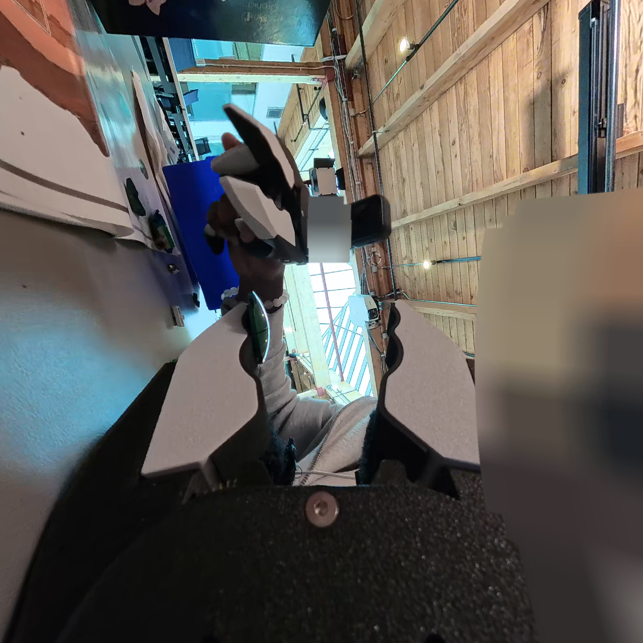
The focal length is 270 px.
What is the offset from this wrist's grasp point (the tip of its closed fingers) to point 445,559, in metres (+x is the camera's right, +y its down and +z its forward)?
(0.020, 0.047, -0.101)

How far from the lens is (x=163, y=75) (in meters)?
2.06

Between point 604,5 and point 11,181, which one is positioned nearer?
point 11,181

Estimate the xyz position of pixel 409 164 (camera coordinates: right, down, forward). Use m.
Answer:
(1.185, -2.111, 3.638)

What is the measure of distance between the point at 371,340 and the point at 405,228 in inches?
72.54

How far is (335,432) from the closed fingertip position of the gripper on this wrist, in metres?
0.26

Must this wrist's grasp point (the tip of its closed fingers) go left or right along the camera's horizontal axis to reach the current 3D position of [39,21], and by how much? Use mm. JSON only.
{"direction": "left", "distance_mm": 85}

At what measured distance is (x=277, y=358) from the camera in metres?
0.36

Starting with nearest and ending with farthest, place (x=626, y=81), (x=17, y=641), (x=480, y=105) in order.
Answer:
(x=17, y=641) → (x=626, y=81) → (x=480, y=105)

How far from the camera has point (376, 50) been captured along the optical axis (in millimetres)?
3713

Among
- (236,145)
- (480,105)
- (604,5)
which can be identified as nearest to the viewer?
(236,145)

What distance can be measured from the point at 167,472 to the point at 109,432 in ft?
0.07

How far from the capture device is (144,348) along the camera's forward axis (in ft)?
0.42

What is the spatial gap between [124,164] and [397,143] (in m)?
4.45

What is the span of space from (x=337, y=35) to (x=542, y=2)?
286.2cm

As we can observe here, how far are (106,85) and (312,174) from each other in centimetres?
221.2

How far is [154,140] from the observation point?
32.5 centimetres

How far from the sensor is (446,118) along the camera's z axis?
298.2cm

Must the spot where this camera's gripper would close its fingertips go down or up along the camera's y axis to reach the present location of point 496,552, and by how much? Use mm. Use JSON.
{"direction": "down", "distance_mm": 46}

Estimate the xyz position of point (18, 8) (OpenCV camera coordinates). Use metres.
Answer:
(-0.084, -0.087, 0.075)

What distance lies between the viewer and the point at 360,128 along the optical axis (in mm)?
4206

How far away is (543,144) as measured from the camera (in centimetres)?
219.9

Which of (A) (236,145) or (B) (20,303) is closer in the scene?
(B) (20,303)

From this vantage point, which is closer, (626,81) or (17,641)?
(17,641)

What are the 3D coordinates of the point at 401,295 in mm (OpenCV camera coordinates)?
(1257, -415, 4262)

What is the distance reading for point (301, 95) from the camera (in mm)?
4924

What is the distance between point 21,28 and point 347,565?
0.497 feet
